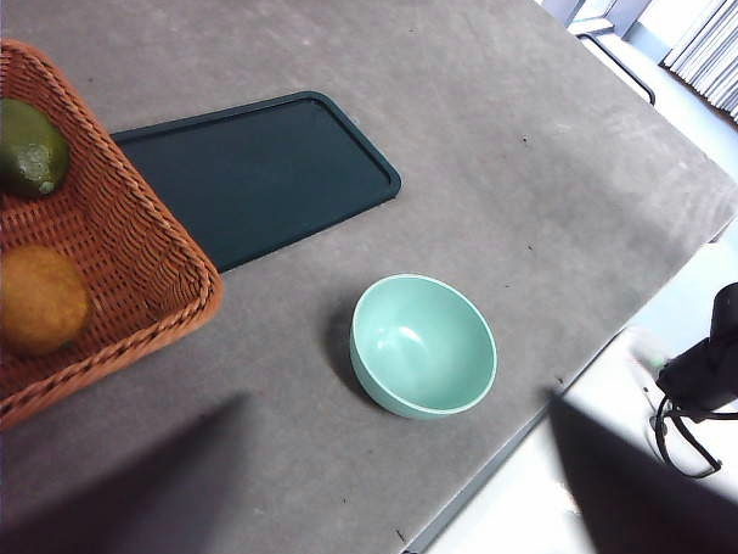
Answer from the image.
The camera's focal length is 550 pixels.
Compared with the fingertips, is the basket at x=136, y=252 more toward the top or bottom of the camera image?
top

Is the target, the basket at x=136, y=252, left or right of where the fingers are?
left

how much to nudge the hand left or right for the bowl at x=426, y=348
2.3 centimetres to the right

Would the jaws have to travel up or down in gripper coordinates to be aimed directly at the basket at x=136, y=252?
down

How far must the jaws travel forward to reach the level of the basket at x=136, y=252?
approximately 27.6 centimetres

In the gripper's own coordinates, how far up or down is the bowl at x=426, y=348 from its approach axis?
15.8 centimetres down

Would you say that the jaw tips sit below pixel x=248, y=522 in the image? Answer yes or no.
no

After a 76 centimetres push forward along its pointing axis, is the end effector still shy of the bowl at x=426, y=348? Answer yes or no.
no

